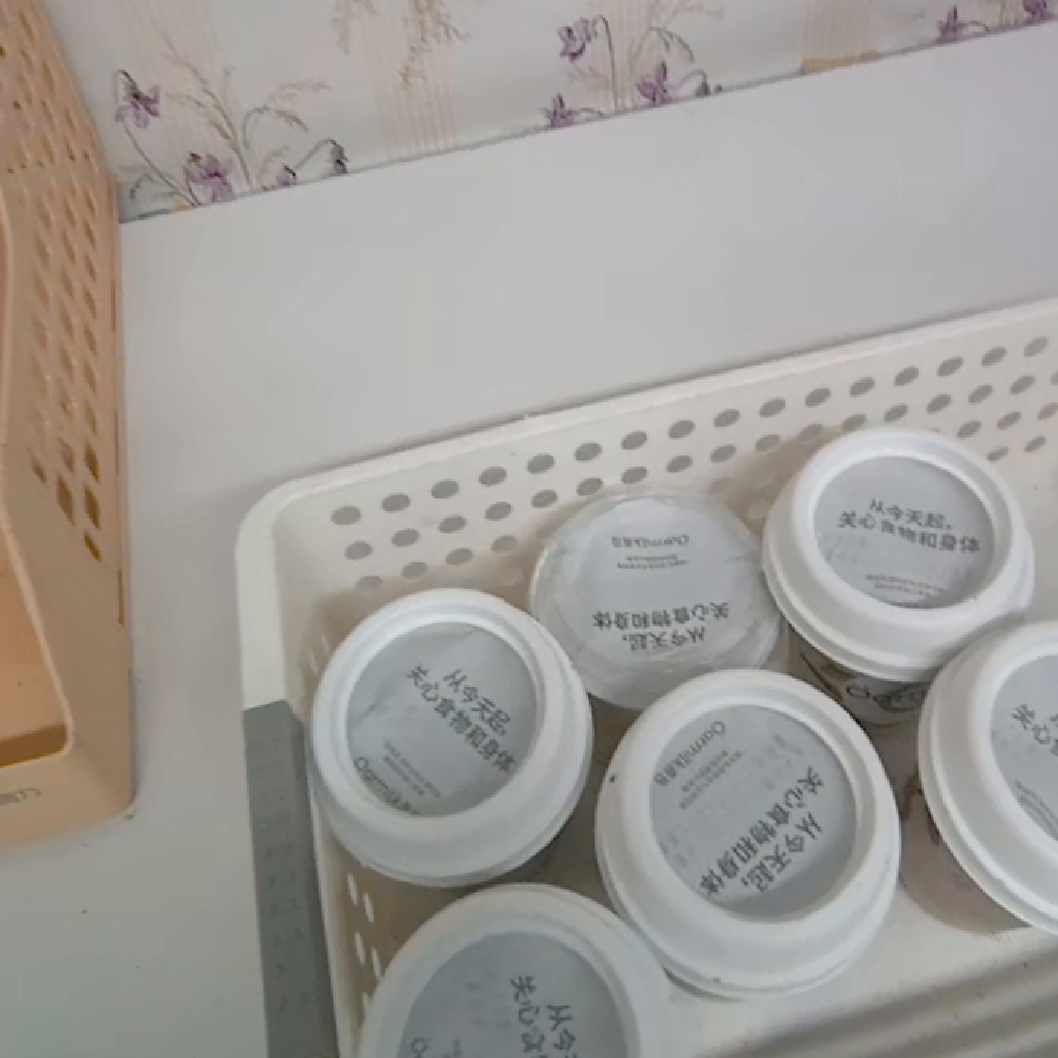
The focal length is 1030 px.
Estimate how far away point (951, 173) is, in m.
0.49
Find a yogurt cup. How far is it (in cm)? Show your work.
Position in the image: (742, 809)
Opposite edges: (637, 930), (868, 738)
Size in pixels = √((868 - 637)² + (930 - 738)²) = 300 px
Real size ≈ 6.8 cm
Distance from the camera = focal length × real size / size in pixels = 1030 × 6.8 / 300 = 23.3 cm
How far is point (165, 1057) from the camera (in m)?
0.29
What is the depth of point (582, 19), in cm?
52.1
